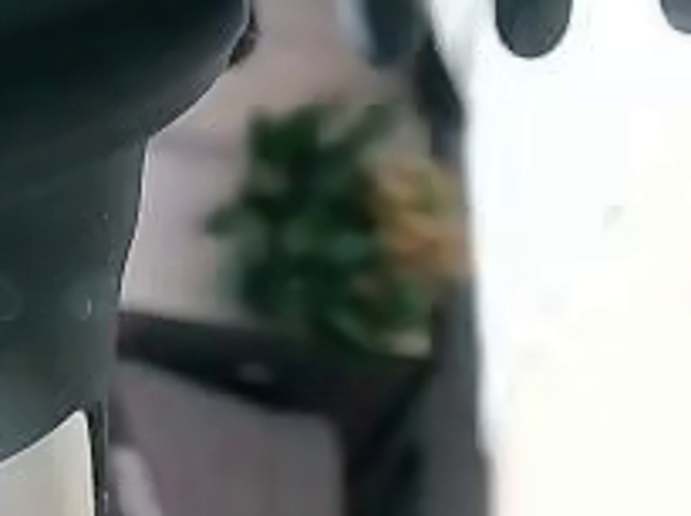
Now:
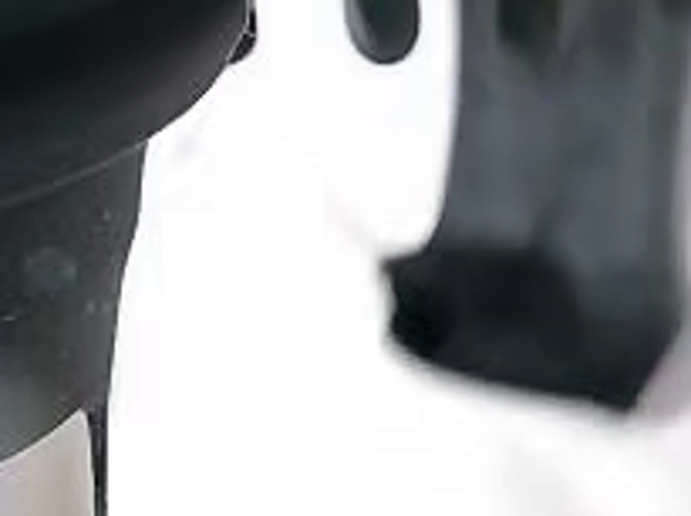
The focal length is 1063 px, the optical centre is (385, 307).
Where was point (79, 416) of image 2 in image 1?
on the gripper
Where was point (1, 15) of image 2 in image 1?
on the gripper
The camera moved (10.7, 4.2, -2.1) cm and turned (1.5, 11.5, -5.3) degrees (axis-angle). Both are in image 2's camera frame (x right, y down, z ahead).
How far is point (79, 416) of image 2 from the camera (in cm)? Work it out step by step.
Match in image 1: it moves with the camera, so can't triangulate
Estimated depth ≈ 7.7 cm
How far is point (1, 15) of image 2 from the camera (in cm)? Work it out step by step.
Match in image 1: it moves with the camera, so can't triangulate
Estimated depth ≈ 5.7 cm
